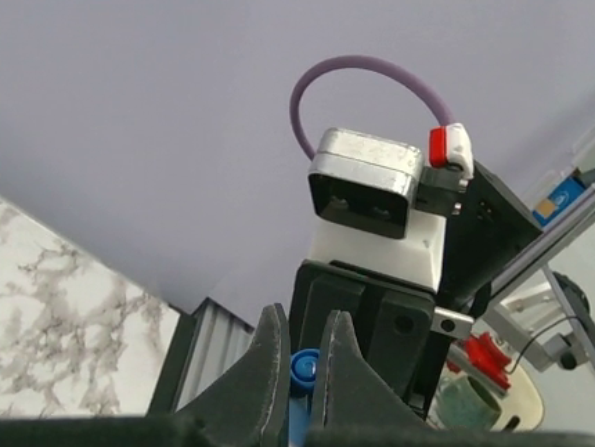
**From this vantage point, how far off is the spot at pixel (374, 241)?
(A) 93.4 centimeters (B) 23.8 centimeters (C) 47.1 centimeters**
B

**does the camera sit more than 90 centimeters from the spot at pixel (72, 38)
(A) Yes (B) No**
B

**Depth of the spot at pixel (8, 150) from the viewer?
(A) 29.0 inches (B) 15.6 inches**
A

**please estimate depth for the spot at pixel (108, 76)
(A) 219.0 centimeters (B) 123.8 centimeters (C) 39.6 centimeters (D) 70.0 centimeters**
D

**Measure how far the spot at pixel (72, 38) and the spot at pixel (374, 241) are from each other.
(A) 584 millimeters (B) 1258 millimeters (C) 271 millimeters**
A

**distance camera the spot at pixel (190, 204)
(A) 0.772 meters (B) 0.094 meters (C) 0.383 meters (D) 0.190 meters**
A

